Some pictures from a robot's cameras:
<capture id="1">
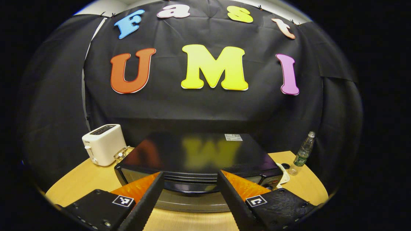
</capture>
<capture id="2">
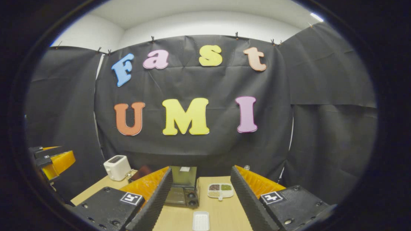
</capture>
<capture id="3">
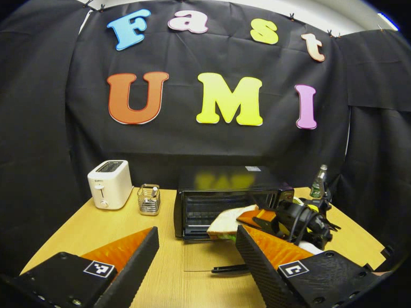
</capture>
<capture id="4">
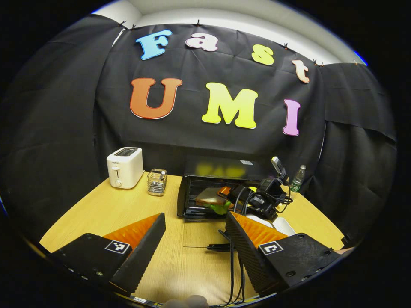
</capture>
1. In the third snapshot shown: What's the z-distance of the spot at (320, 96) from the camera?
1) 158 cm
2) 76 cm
2) 76 cm
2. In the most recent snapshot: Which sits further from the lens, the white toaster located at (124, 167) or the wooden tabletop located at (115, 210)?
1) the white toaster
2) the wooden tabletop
1) the white toaster
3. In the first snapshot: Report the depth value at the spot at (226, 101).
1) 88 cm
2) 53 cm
2) 53 cm
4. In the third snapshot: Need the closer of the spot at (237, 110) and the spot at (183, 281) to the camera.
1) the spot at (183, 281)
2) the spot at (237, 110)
1) the spot at (183, 281)
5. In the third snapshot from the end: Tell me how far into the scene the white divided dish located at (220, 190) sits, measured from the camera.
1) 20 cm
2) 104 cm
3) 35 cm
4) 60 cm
4) 60 cm
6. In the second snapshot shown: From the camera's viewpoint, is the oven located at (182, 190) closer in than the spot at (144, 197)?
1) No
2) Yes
1) No
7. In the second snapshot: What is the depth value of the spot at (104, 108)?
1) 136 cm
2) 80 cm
2) 80 cm
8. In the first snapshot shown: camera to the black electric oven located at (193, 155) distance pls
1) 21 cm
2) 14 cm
1) 21 cm
